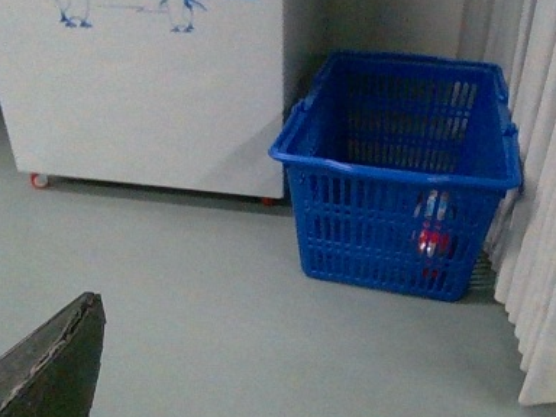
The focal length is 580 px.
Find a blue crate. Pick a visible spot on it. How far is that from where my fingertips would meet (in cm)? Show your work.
Where the fingertips would meet: pixel (332, 316), depth ≈ 10.0 cm
Blue crate: pixel (384, 209), depth ≈ 80.7 cm
Ahead = object depth - fingertip depth = 80.7 - 10.0 = 70.7 cm
Right of the fingertips ≈ 12.7 cm
Down from the fingertips ≈ 0.9 cm
Distance = sqrt(ahead^2 + right^2 + down^2) = sqrt(70.7^2 + 12.7^2 + 0.9^2) = 71.8 cm
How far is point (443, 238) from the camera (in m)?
0.806
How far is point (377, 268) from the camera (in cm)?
86.4
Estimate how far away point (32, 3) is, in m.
0.869
